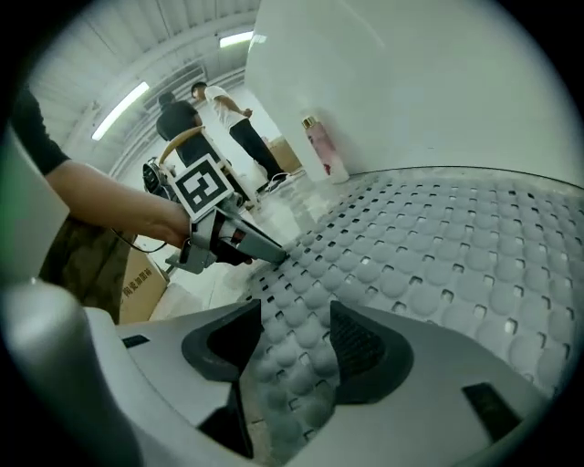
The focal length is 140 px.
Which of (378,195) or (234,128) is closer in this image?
(378,195)

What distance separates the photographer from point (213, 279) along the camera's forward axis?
39.3 centimetres

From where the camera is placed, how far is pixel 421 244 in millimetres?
109

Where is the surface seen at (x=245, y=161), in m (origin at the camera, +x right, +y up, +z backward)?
(-1.041, 1.500, -2.661)

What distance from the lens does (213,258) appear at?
19.4 centimetres

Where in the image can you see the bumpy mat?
(439,245)

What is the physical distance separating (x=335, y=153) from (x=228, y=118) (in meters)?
1.524

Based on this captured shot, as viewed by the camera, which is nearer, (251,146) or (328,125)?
(328,125)

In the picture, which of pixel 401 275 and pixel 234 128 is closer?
pixel 401 275

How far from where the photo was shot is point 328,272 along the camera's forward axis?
0.526 ft

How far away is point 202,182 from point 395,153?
361 mm

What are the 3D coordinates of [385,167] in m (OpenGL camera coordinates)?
(0.219, 0.156, -0.278)

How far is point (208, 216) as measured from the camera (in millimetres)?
155

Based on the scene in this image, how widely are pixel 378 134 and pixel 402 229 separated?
0.777ft

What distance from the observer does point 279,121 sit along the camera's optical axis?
1.536ft

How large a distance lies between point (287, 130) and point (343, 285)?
1.899 feet

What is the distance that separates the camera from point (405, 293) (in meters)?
0.089

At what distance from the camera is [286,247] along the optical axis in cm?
26.3
